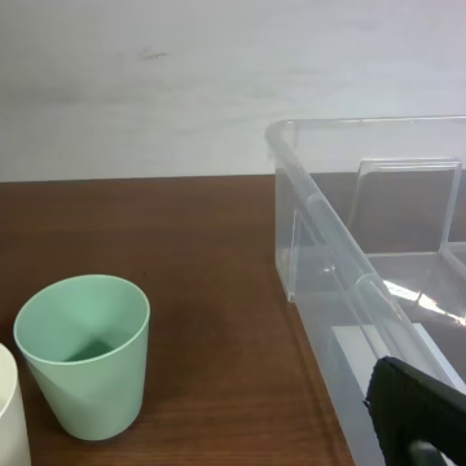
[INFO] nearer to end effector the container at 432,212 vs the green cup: The green cup
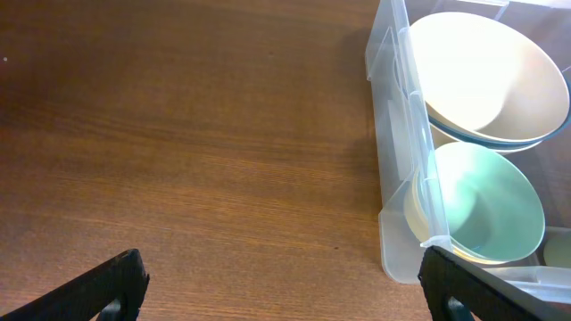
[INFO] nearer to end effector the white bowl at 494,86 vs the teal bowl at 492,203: The teal bowl
